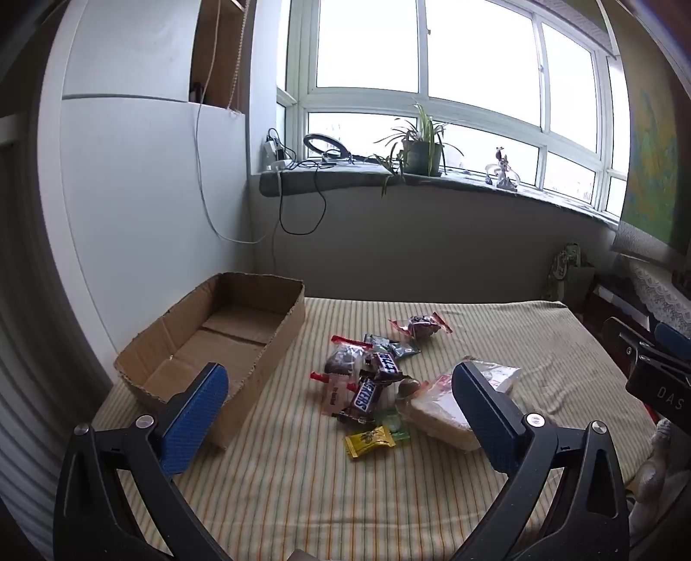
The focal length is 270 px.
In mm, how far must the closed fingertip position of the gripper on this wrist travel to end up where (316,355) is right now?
229

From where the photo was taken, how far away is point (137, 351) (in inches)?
10.11

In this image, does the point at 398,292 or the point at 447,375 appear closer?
the point at 447,375

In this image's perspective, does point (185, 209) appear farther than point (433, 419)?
Yes

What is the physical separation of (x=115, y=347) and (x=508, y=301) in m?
1.135

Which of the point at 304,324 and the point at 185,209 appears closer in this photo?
the point at 304,324

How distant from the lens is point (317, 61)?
1083 mm

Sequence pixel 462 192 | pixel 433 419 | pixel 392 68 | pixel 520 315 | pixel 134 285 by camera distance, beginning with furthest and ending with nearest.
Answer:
pixel 392 68 > pixel 462 192 > pixel 520 315 > pixel 134 285 > pixel 433 419

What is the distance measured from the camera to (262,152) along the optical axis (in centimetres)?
80.5

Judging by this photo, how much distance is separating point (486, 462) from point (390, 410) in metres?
0.124

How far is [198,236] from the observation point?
0.511 meters

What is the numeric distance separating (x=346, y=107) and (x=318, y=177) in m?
0.834

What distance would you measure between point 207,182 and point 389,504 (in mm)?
648

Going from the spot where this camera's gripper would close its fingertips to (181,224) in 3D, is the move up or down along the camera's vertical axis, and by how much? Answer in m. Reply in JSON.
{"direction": "up", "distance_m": 0.159}

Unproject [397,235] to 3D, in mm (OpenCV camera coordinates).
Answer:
(175, -158, 791)

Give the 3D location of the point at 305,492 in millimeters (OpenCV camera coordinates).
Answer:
(-31, 181, 182)

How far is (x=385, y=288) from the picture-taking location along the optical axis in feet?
2.858

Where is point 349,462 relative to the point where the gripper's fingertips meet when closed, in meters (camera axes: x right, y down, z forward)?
(0.009, 0.132, 0.083)

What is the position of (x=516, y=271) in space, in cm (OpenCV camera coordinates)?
(63.8, -5.9, 81.5)

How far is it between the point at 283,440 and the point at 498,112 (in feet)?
6.068

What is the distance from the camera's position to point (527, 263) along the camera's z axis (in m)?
0.799

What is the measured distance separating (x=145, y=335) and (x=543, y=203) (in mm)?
1109

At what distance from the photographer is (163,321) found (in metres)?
0.308

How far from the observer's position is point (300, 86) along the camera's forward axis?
114.9 cm

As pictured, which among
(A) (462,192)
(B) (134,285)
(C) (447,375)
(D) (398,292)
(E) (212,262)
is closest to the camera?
(C) (447,375)

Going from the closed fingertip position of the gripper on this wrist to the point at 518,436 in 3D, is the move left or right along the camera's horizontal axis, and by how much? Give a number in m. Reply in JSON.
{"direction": "right", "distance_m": 0.052}

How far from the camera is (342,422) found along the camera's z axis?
249 millimetres
